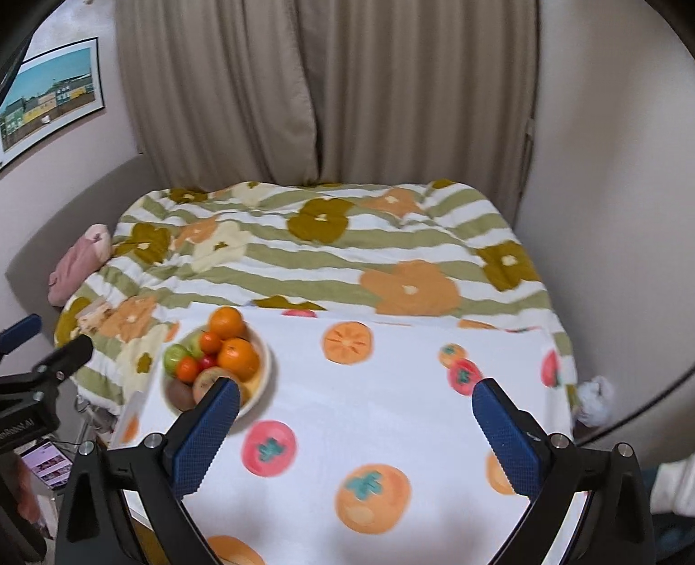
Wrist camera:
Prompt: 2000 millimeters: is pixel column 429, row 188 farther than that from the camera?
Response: No.

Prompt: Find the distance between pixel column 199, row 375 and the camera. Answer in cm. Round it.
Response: 33 centimeters.

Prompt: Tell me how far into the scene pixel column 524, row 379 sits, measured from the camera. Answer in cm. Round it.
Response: 36 centimeters.

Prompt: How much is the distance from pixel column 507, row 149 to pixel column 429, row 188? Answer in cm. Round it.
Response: 49 centimeters.

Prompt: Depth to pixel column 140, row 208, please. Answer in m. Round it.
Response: 1.06 meters.

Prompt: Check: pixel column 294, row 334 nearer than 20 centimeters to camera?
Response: No.

